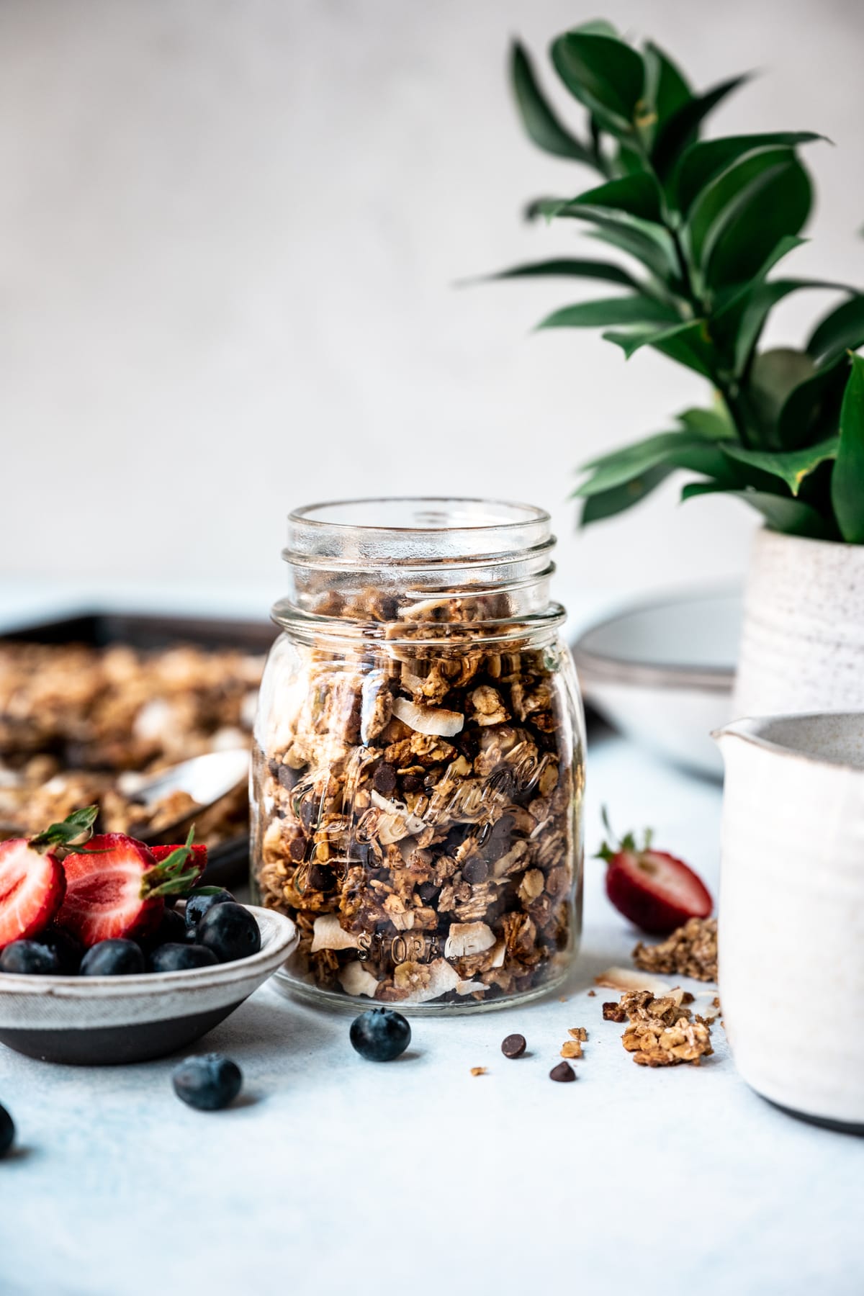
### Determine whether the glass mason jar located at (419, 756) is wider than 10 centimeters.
no

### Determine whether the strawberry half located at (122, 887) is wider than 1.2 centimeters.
yes

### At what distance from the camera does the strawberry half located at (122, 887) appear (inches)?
17.1 inches

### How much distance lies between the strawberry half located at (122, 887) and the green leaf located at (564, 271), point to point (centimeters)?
24.9 centimeters

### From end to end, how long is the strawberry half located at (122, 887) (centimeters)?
3.6 centimeters

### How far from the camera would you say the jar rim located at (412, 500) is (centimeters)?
50.8 centimeters

